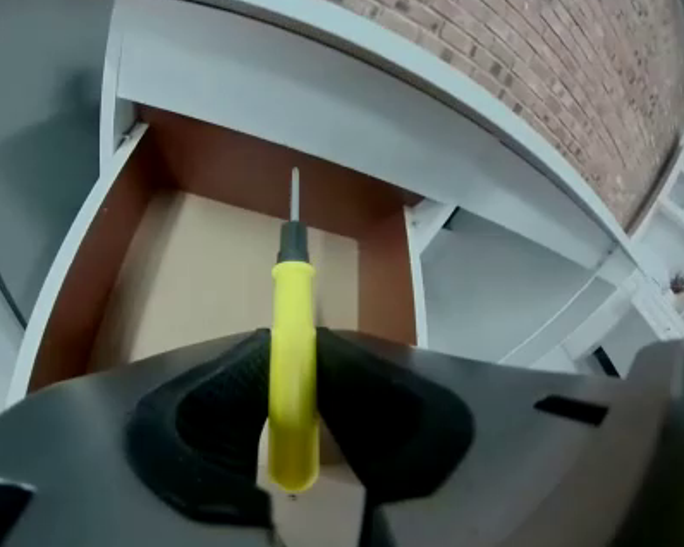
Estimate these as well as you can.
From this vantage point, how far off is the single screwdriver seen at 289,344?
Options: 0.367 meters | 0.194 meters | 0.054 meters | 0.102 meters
0.102 meters
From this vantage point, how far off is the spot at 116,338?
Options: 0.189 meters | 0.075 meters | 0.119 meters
0.189 meters
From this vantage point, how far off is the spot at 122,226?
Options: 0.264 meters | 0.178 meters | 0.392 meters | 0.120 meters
0.178 meters
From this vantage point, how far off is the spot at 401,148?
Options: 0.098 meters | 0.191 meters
0.191 meters
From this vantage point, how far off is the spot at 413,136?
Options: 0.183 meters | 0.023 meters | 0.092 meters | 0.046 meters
0.183 meters
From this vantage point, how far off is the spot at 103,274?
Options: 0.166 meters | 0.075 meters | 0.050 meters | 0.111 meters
0.166 meters
